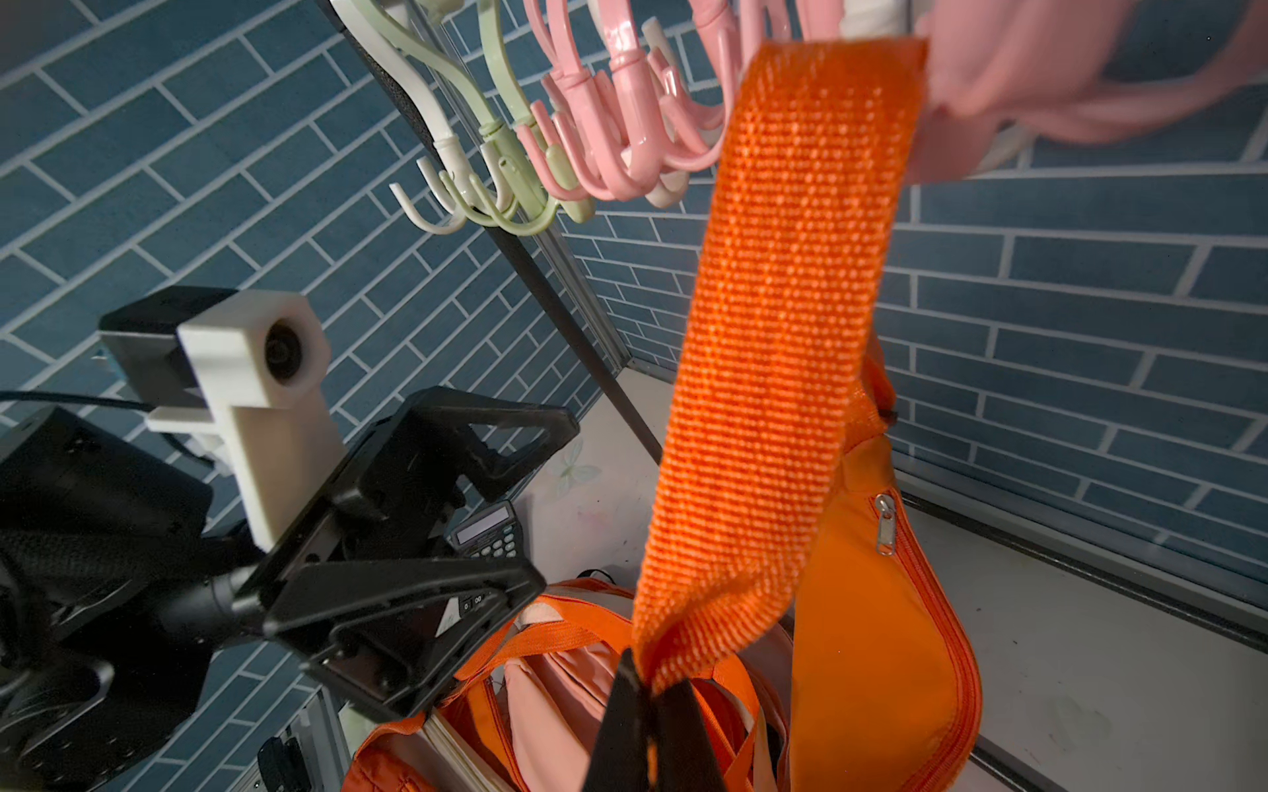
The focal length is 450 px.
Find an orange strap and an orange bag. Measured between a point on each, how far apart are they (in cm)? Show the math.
Orange strap: pixel (774, 358), depth ~ 7.1 cm
Orange bag: pixel (880, 618), depth ~ 24.8 cm
Offset in the image plane ~ 16.1 cm
Depth offset = 24.8 - 7.1 = 17.7 cm
Straight-line distance = sqrt(offset in the image plane**2 + depth offset**2) = sqrt(16.1**2 + 17.7**2) = 23.9 cm
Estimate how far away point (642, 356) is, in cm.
87.2
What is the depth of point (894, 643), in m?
0.248
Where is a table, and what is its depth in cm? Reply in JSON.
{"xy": [1097, 651], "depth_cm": 39.0}
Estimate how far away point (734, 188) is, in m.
0.067
